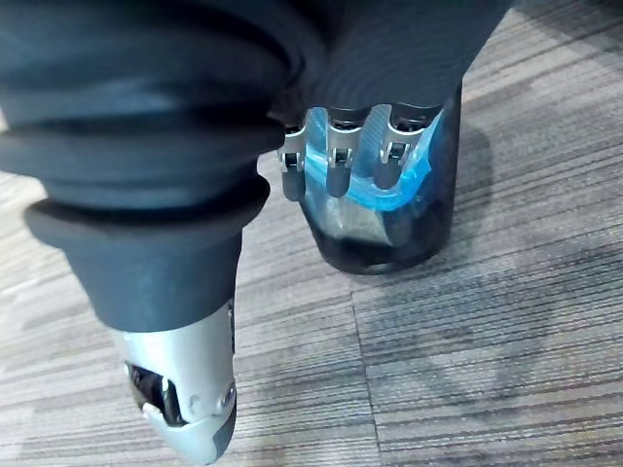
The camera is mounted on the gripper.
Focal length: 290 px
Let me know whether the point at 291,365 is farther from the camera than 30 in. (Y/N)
N
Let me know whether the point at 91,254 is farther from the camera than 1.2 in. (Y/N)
Y
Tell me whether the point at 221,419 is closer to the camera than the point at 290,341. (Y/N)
Y
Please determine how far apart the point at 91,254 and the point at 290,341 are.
13.8 in
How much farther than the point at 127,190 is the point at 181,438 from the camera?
2.1 in
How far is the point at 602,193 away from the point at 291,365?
16.2 in
